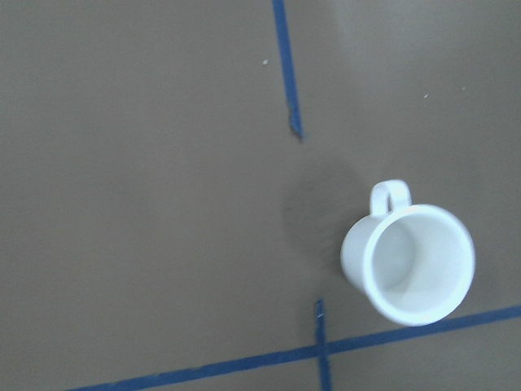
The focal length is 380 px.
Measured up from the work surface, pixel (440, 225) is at 4.3 cm.
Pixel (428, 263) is 2.4 cm above the work surface.
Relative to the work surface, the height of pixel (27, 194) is 0.0 cm.
